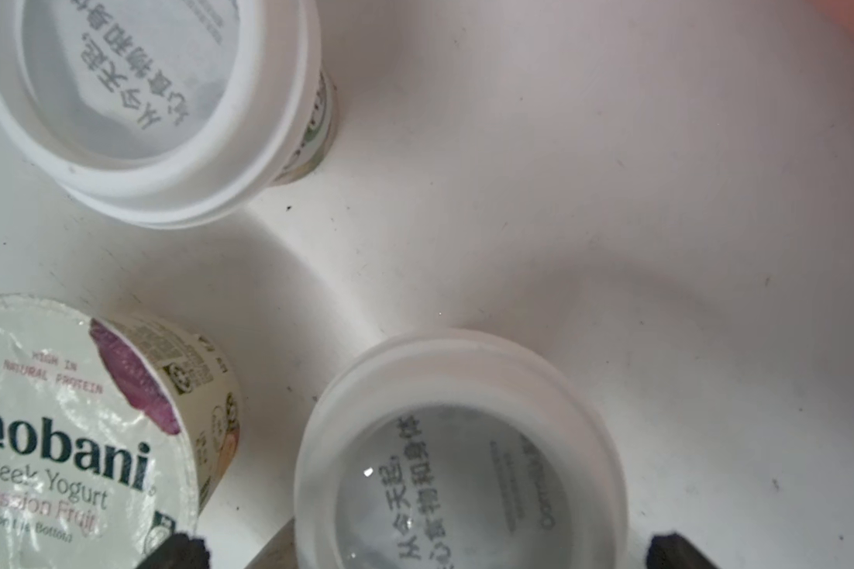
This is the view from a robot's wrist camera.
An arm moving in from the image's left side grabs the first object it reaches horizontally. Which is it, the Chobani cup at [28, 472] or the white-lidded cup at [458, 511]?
the Chobani cup

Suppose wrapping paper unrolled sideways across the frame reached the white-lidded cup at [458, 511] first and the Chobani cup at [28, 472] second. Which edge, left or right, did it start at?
right

